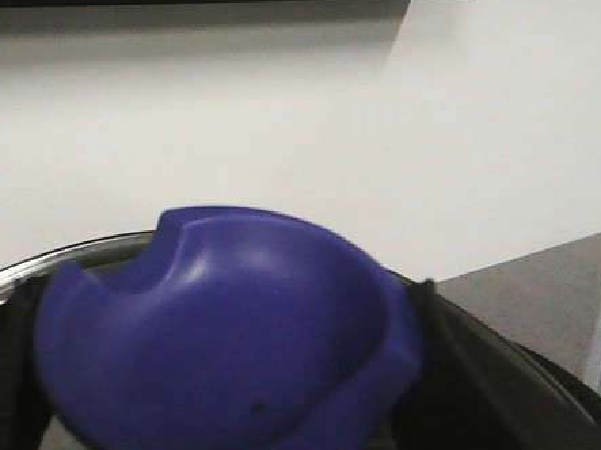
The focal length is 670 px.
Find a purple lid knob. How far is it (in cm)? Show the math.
Pixel: (242, 358)
Endpoints: (35, 347), (419, 347)
Span in pixels = 419 - 35 = 384 px
Physical span ≈ 5.3 cm
Depth = focal length · physical span / span in pixels = 670 · 5.3 / 384 = 9.2 cm
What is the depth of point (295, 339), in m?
0.104
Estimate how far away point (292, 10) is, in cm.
50.8
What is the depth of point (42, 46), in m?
0.423
